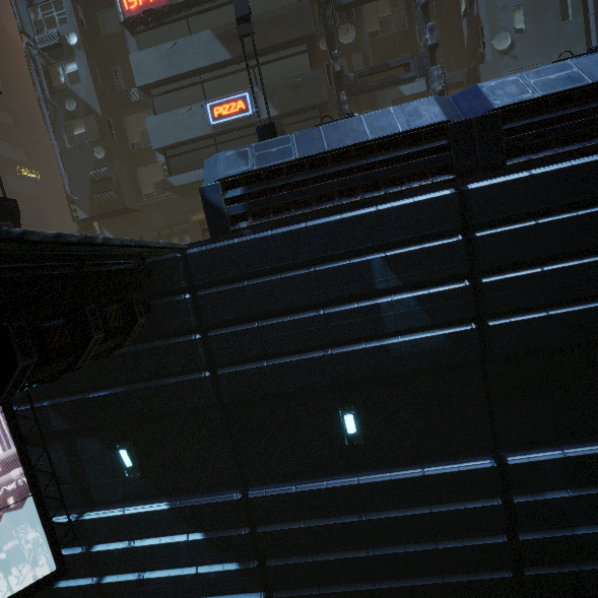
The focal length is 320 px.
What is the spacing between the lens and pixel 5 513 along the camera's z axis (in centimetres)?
861

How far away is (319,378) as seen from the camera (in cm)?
730

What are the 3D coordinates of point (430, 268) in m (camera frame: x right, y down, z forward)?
(2.72, -0.63, 6.83)

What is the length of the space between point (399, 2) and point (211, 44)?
11.5 m

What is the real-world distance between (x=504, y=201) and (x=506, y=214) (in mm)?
262

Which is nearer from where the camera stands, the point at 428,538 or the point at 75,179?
the point at 428,538

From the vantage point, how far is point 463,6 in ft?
63.2

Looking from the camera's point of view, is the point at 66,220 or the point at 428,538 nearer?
the point at 428,538

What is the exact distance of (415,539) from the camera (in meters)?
7.69

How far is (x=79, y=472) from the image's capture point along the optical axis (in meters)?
8.29

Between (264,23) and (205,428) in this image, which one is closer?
(205,428)

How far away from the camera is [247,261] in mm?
7052

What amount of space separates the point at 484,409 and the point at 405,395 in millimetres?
1754

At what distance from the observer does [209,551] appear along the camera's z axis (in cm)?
810

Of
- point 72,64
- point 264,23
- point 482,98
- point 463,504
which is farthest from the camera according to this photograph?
point 72,64

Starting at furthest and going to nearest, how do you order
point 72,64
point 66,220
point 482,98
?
point 66,220, point 72,64, point 482,98

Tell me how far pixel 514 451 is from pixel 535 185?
5782mm

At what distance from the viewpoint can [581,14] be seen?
55.8ft

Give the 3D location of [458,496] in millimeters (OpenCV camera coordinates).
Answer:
(3610, 4506, 7473)

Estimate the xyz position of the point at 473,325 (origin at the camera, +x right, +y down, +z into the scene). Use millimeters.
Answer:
(3671, 559, 6975)

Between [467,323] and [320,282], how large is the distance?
3251 millimetres

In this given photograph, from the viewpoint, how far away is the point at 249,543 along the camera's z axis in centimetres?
799

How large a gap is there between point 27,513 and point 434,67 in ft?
75.7
